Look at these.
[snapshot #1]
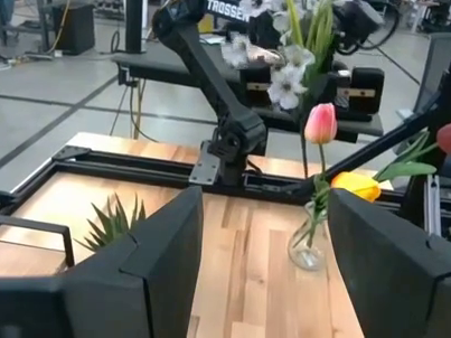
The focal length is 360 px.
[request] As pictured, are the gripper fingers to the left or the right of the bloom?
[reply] left
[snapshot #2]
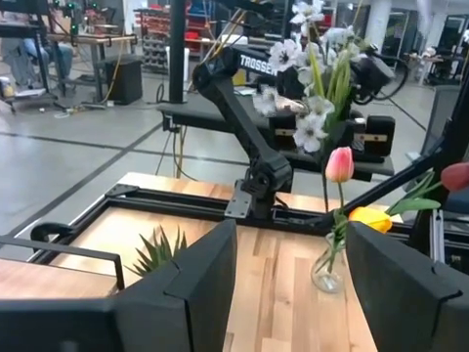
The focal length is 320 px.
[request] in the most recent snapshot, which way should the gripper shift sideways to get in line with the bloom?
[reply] right
